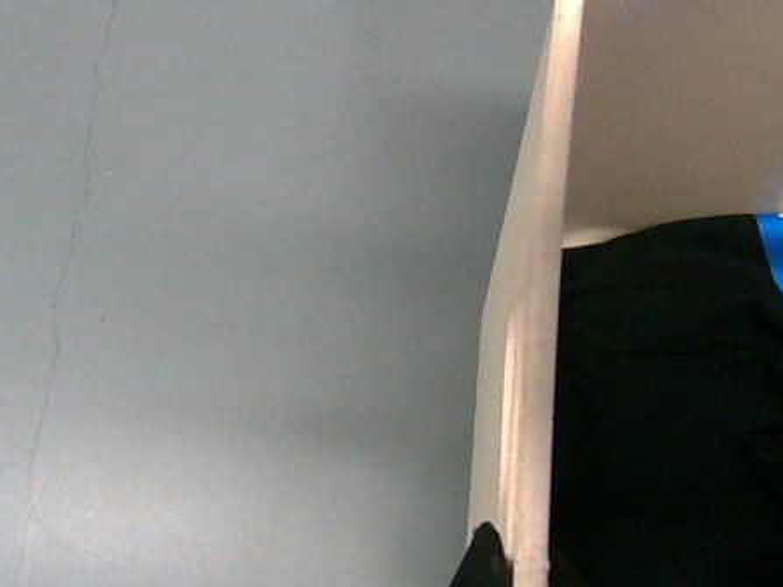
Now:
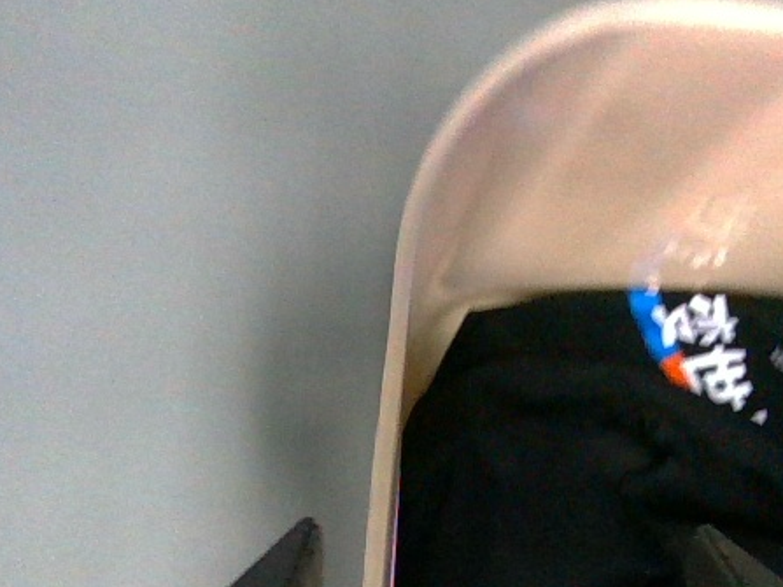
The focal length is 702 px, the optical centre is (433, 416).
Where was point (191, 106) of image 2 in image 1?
[283, 120]
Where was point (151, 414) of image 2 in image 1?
[244, 422]
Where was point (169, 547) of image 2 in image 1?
[261, 553]
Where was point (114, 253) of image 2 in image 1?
[210, 265]
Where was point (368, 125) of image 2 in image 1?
[456, 134]
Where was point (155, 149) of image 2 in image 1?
[248, 164]
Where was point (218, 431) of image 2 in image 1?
[309, 439]
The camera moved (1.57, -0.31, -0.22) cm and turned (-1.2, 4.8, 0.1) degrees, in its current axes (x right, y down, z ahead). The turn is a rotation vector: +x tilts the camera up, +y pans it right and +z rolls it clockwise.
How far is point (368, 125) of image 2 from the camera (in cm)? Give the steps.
Match in image 1: (456, 134)
Lens distortion: small
Corrected for the turn = (456, 134) rotated by (1.2, -4.8, -0.1) degrees = (397, 117)
Shift in x = 397 - 368 = 29 px
Pixels from centre = 397 - 433 = -36 px
Depth = (focal length * move right - pixels from centre * move ahead) / shift = (702 * 1.57 - (-36) * (-0.22)) / 29 = (1102.14 - 7.92) / 29 = 1094.22 / 29 = 37.7 cm
